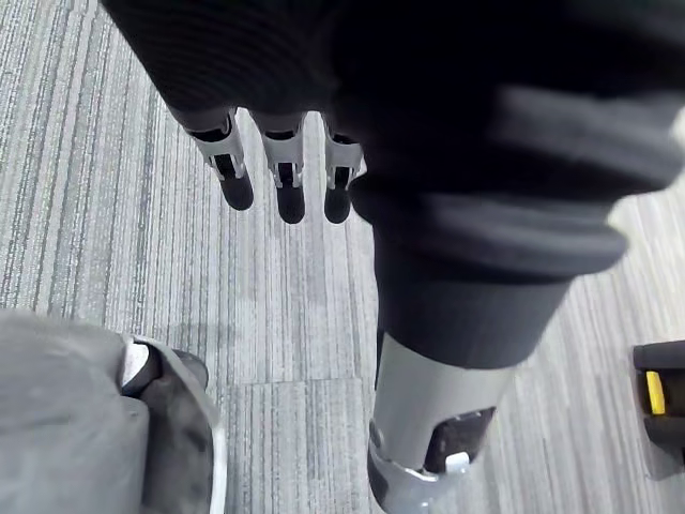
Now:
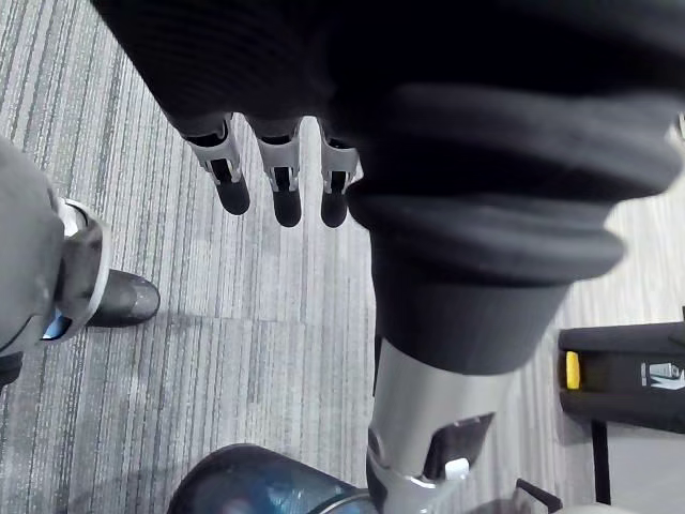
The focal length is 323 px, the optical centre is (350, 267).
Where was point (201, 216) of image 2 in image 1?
[244, 274]
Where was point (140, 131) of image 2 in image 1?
[177, 194]
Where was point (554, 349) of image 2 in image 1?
[631, 369]
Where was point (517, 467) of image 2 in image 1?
[610, 513]
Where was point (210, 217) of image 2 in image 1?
[253, 274]
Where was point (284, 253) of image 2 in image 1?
[331, 301]
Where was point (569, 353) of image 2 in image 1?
[649, 373]
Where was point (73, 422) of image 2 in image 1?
out of view
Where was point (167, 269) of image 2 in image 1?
[213, 336]
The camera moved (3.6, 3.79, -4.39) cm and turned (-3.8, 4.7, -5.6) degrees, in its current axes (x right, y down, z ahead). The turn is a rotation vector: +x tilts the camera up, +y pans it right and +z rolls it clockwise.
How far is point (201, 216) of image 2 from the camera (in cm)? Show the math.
Same point in image 1: (244, 274)
Lens distortion: small
With the camera's turn undone = (244, 274) rotated by (3.8, -4.7, 5.6) degrees = (214, 240)
Parallax in y = 240 - 216 = 24 px
Pixels from centre = 240 - 267 = -27 px
Depth = (focal length × move down - pixels from centre × move ahead) / parallax = (323 × 3.79 - (-27) × (-4.39)) / 24 = (1224.17 - 118.53) / 24 = 1105.64 / 24 = 46.1 cm
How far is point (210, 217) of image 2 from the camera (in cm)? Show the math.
Same point in image 1: (253, 274)
Lens distortion: small
With the camera's turn undone = (253, 274) rotated by (3.8, -4.7, 5.6) degrees = (224, 241)
Parallax in y = 241 - 217 = 24 px
Pixels from centre = 241 - 267 = -26 px
Depth = (focal length × move down - pixels from centre × move ahead) / parallax = (323 × 3.79 - (-26) × (-4.39)) / 24 = (1224.17 - 114.14) / 24 = 1110.03 / 24 = 46.3 cm
